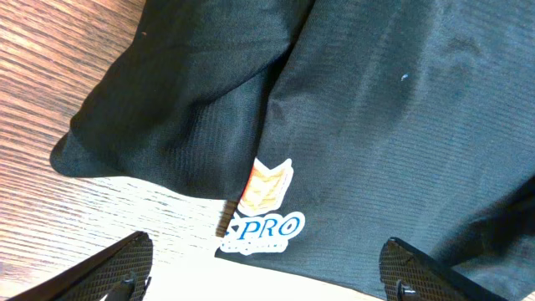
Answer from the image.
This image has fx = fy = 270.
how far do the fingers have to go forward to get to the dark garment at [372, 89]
5.4 centimeters
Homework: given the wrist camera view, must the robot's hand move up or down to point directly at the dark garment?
Up
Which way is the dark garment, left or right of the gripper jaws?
Right
